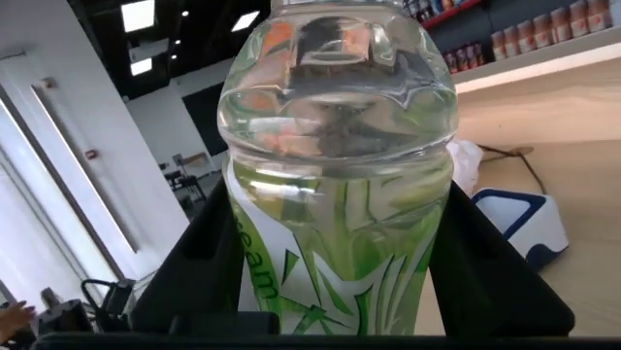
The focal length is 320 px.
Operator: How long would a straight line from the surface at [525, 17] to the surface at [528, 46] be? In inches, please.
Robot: 6.5
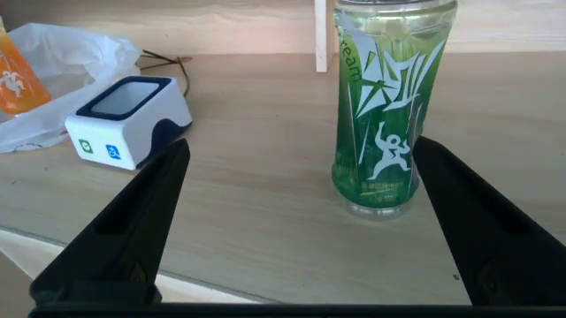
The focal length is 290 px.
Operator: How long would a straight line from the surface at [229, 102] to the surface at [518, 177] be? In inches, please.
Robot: 14.8
